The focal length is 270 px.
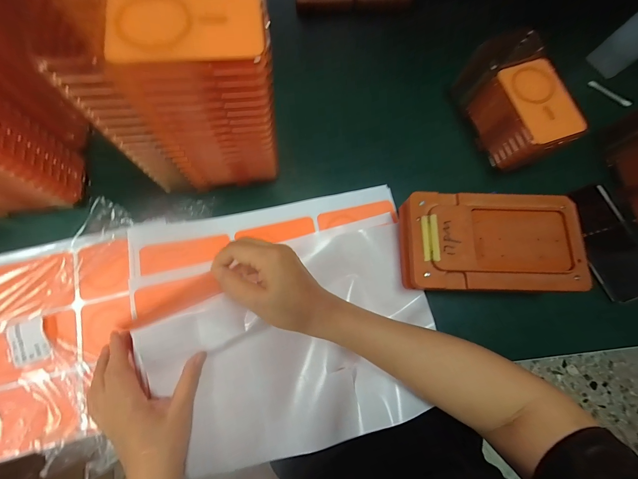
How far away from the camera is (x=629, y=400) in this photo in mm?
1060

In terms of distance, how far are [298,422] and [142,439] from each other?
15.8 cm

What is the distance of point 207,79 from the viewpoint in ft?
0.698

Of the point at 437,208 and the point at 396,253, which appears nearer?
the point at 437,208

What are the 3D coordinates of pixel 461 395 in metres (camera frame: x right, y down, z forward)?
(0.127, 0.139, 0.242)

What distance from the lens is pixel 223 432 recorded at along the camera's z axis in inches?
12.07

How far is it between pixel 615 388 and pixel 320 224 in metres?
1.488

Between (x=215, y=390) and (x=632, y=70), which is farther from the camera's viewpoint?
(x=632, y=70)

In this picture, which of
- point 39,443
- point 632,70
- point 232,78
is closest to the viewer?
point 232,78

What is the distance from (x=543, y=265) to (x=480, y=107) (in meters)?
0.231

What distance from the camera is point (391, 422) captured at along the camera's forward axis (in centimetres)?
29.4

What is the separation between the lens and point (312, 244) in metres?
0.374

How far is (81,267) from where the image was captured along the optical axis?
1.123ft

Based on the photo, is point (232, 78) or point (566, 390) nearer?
point (232, 78)

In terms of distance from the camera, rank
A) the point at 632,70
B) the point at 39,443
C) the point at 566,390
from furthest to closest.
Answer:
1. the point at 566,390
2. the point at 632,70
3. the point at 39,443

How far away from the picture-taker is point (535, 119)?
356 millimetres

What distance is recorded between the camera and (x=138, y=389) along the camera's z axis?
0.916ft

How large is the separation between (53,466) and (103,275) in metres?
0.208

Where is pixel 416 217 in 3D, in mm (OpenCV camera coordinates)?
(116, -26, 323)

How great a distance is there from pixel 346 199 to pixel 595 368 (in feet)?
4.638

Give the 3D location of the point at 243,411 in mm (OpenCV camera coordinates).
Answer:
(-89, 202, 318)

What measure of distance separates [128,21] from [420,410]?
426mm

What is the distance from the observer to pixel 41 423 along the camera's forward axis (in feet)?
0.998
